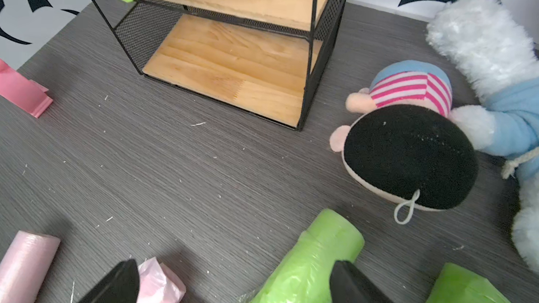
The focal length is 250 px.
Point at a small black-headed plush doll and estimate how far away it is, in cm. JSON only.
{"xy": [409, 155], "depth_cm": 21.9}
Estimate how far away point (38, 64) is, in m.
0.521
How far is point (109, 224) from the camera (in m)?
0.332
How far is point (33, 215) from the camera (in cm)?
35.8
